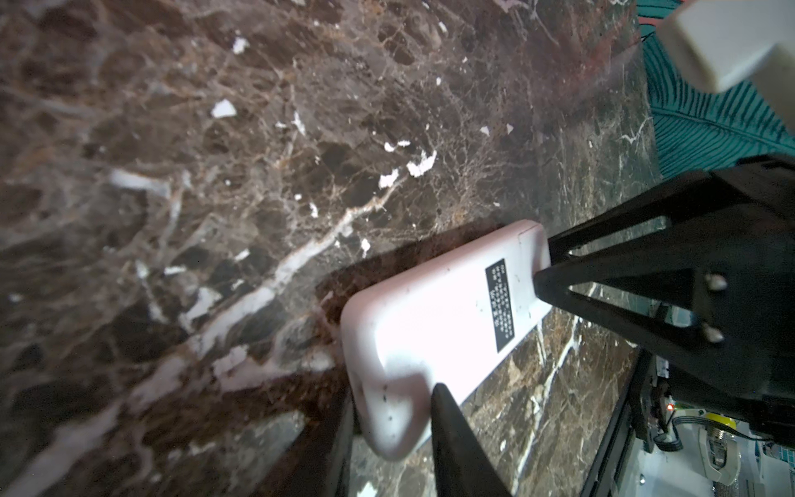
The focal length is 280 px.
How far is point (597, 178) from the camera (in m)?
0.27
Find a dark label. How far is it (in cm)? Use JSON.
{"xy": [495, 271], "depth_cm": 12.5}
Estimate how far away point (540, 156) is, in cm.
20.2
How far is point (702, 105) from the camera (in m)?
0.45
